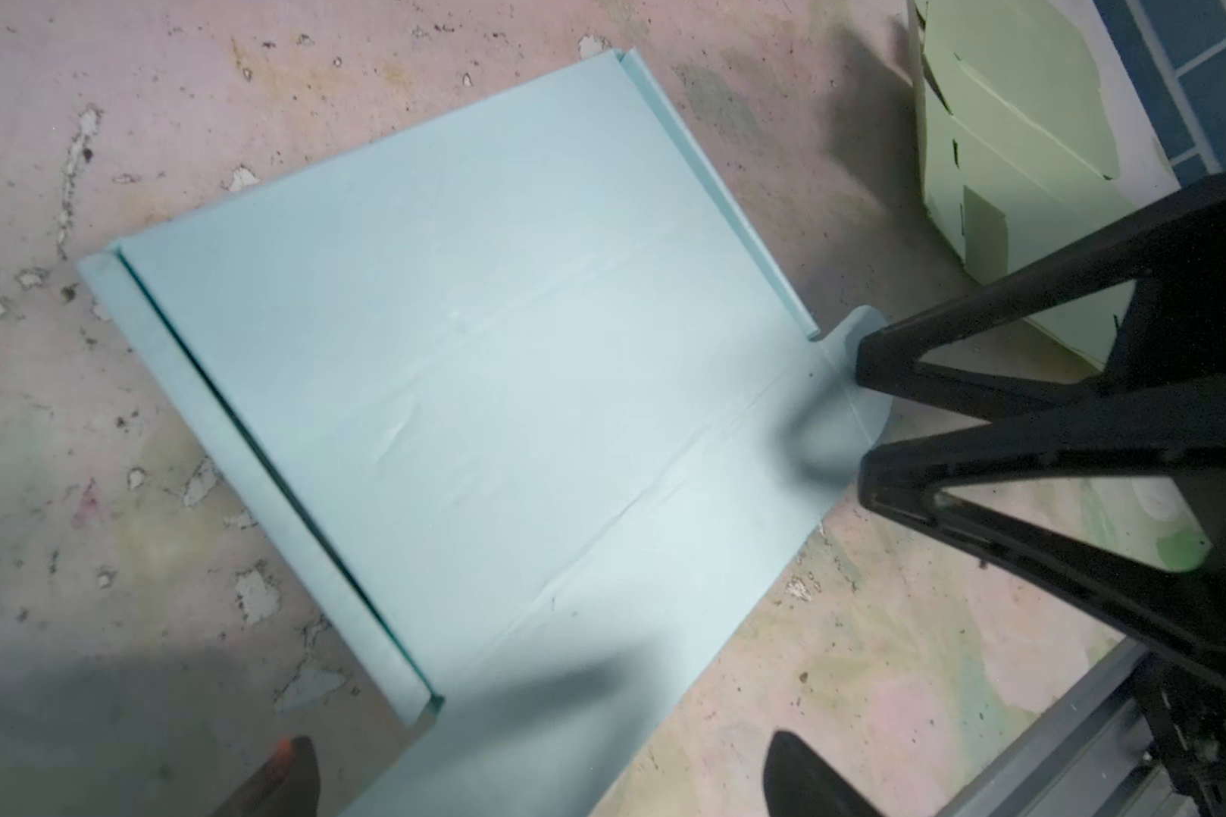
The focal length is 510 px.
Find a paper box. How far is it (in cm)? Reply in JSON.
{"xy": [498, 361], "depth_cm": 11.8}
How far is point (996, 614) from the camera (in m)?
0.23
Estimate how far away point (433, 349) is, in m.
0.11
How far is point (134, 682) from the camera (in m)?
0.12
